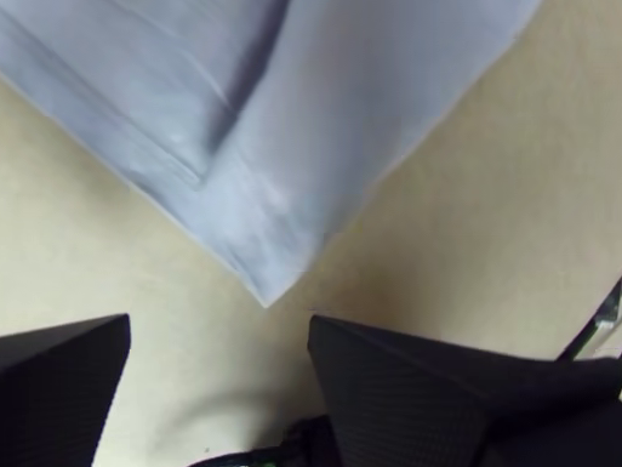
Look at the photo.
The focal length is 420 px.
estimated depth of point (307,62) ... 5.3in
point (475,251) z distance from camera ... 7.0in
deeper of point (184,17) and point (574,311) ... Point (574,311)
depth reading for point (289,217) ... 5.9in
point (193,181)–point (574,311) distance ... 9.0in
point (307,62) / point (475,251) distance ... 4.3in
